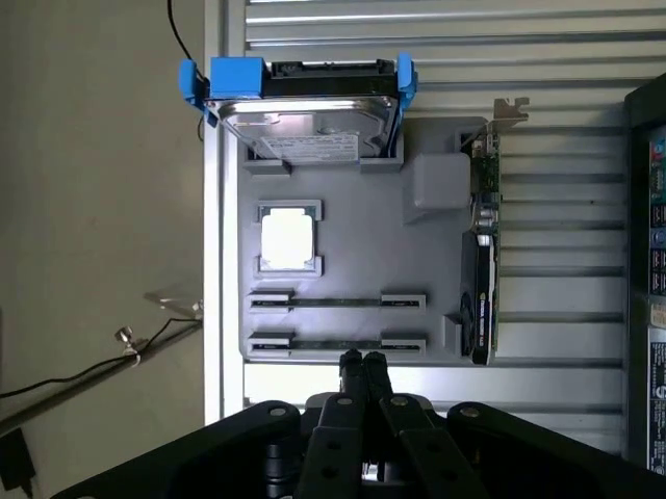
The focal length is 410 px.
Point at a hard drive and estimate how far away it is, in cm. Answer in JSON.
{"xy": [299, 113], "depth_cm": 21.5}
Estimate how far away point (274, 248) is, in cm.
34.0
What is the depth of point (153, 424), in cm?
127.5
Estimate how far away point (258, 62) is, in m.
0.200
